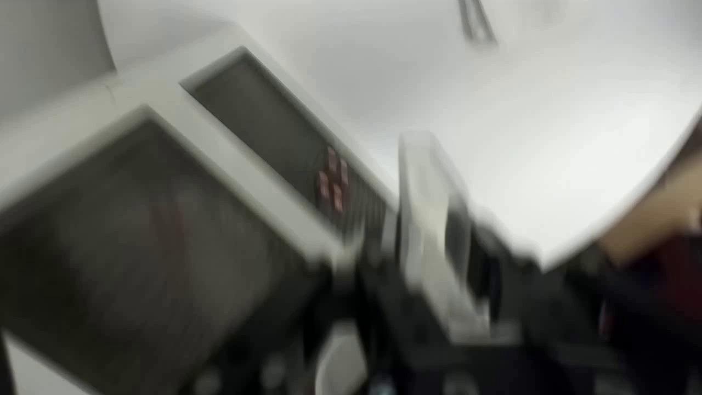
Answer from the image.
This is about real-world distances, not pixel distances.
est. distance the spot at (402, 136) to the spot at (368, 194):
11.2 cm
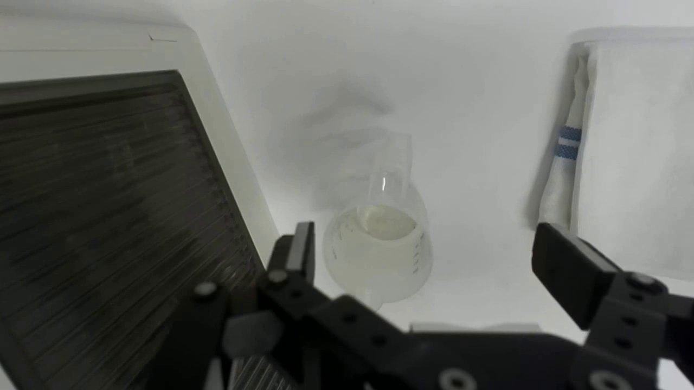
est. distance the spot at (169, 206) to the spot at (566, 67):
30.7 cm
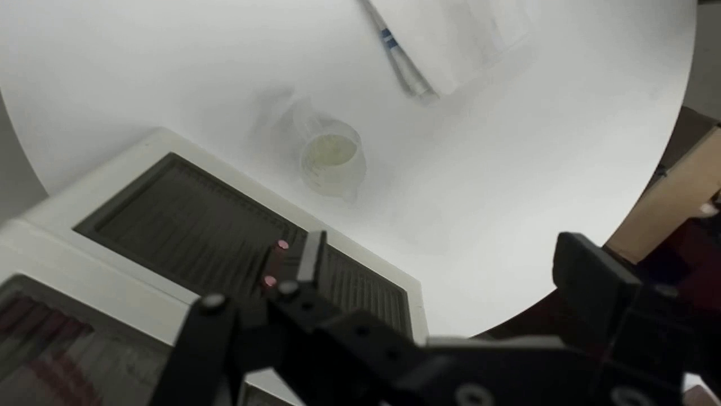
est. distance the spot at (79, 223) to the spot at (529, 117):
54.0 cm
